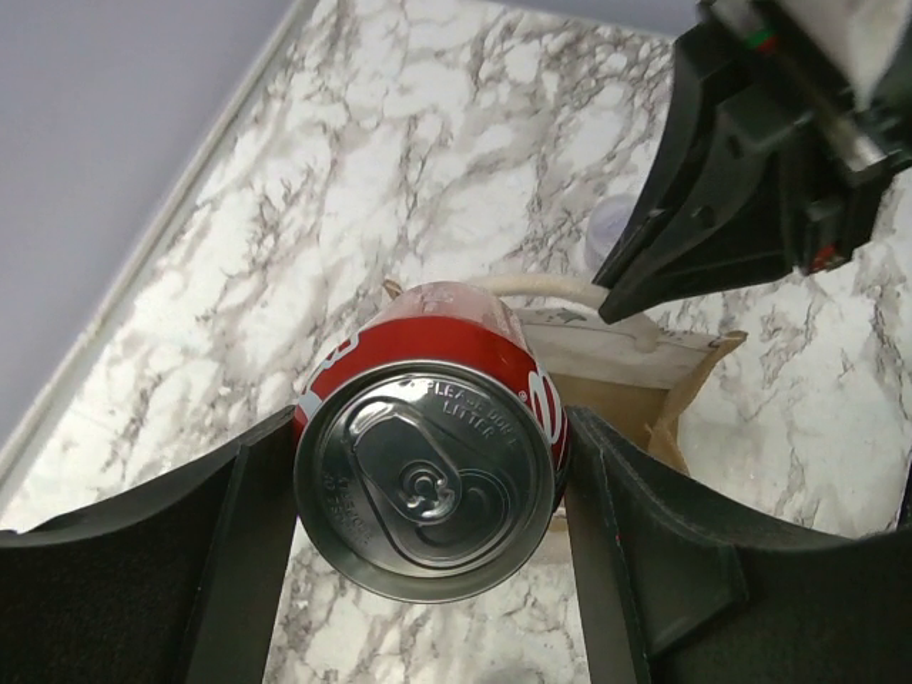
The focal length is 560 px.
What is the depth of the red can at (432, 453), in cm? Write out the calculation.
Real size: about 6.2 cm
Opposite edges: (318, 548), (539, 365)
Size in the image = sqrt((539 - 318)^2 + (548 - 365)^2) = 287 px
Distance from the camera = focal length * real size / size in the image = 560 * 6.2 / 287 = 12.1 cm
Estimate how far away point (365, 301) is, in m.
0.53
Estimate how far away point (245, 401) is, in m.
0.52
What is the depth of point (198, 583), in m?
0.09
